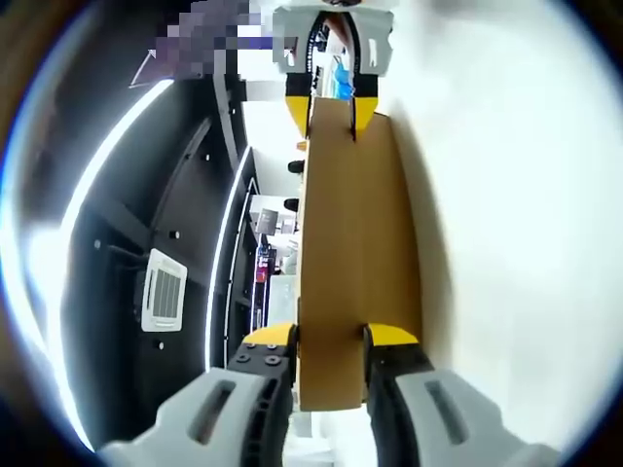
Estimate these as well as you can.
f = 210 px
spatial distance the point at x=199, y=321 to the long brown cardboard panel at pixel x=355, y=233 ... 3.9 metres
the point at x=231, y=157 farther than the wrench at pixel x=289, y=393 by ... Not in the image
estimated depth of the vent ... 1.8 metres
